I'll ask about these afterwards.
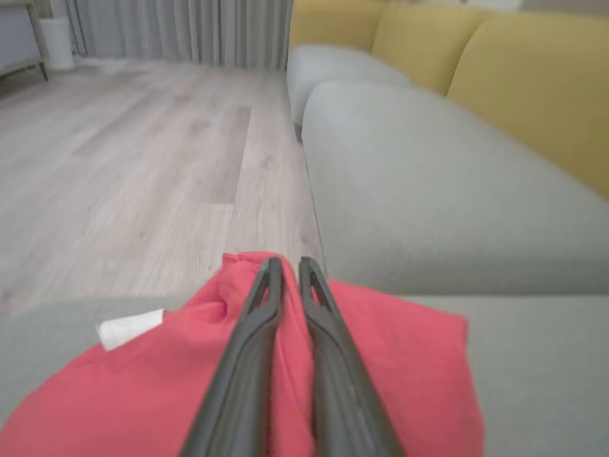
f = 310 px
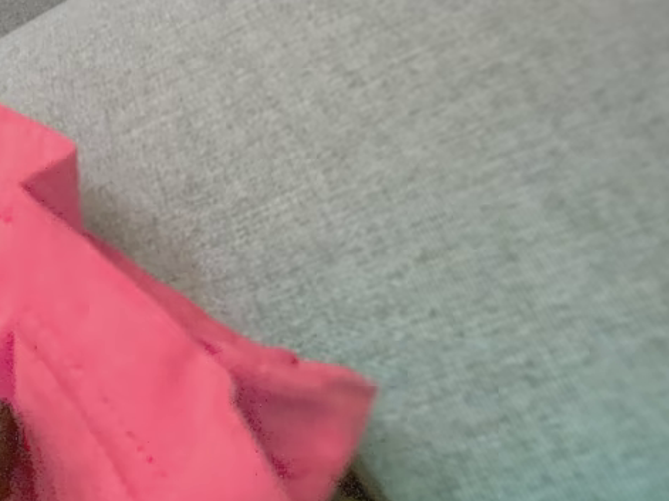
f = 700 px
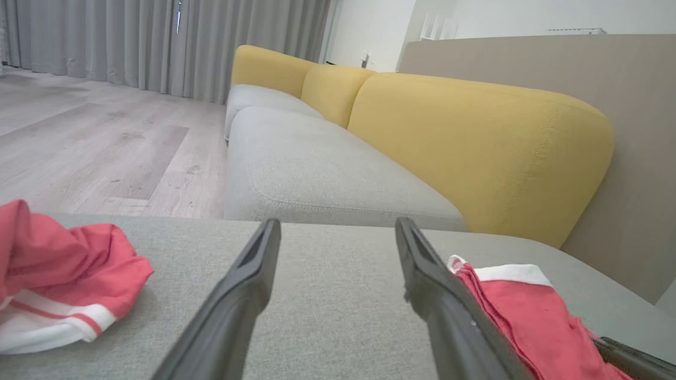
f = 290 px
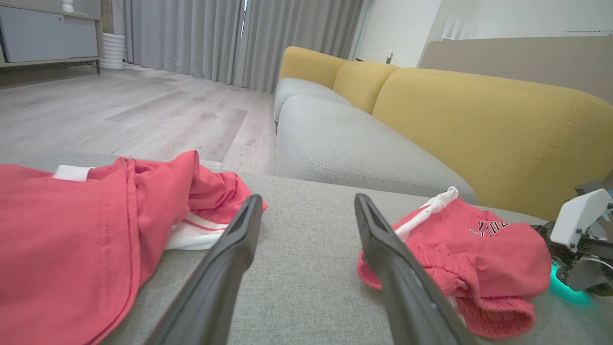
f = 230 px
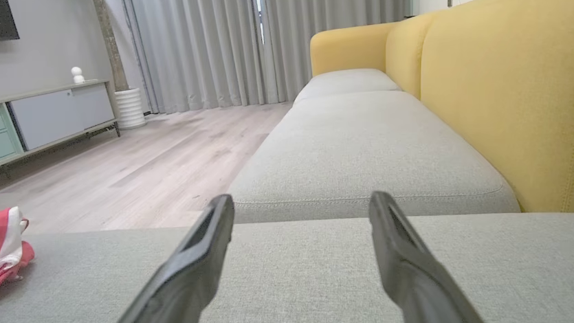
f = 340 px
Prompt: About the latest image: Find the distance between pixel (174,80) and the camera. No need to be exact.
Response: roughly 386 cm

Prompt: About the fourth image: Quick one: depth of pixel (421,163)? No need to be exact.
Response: roughly 71 cm

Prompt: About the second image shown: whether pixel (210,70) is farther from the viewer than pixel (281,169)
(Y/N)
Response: Y

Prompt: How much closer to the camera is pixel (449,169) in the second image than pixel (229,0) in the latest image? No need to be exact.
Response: 340 cm

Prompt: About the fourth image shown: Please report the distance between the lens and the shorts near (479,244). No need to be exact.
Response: roughly 23 cm

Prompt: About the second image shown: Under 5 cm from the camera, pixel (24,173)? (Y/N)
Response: N

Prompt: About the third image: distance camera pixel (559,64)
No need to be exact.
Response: roughly 94 cm

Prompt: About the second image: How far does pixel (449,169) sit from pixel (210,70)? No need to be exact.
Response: roughly 6 cm

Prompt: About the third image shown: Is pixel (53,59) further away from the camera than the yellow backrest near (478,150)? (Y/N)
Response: Y

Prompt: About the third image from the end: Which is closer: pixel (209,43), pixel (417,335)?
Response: pixel (417,335)

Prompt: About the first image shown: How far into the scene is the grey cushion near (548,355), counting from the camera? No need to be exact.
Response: roughly 28 cm

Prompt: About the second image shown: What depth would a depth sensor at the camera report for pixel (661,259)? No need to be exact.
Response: roughly 10 cm

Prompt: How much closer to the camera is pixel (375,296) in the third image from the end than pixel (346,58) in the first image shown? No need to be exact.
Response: 152 cm

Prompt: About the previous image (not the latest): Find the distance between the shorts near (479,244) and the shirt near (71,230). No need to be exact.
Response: roughly 34 cm

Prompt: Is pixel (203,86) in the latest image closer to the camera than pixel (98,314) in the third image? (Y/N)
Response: N

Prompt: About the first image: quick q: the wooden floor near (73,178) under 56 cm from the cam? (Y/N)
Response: N

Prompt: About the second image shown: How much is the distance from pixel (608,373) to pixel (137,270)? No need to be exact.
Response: roughly 7 cm

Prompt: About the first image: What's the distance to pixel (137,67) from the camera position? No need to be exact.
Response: roughly 261 cm

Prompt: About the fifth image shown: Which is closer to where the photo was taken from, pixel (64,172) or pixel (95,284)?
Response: pixel (95,284)

